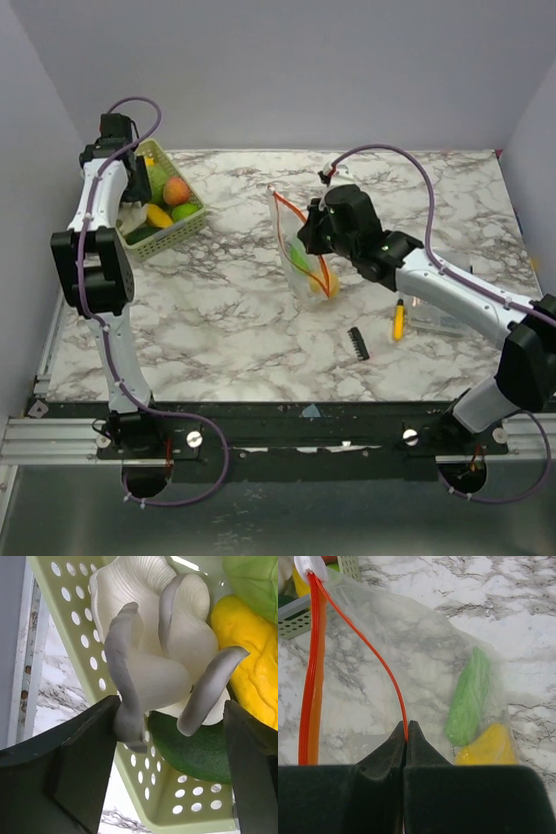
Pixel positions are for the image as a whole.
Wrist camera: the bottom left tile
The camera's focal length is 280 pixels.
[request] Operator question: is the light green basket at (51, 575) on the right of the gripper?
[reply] Nope
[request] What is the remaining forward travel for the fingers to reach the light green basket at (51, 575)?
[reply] 6.2 cm
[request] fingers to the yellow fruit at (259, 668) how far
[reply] 7.1 cm
